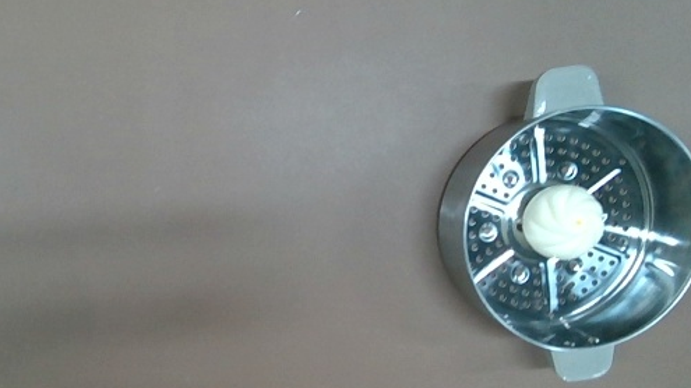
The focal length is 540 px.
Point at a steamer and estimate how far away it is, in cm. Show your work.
Pixel: (452, 233)
Endpoints: (478, 141), (674, 304)
Size in the image = √((674 - 478)² + (304 - 141)²) = 255 px
True size ≈ 25.4 cm
Distance = focal length × true size / size in the image = 540 × 25.4 / 255 = 53.8 cm
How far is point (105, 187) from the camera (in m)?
0.58
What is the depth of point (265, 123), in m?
0.57
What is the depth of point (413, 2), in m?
0.56
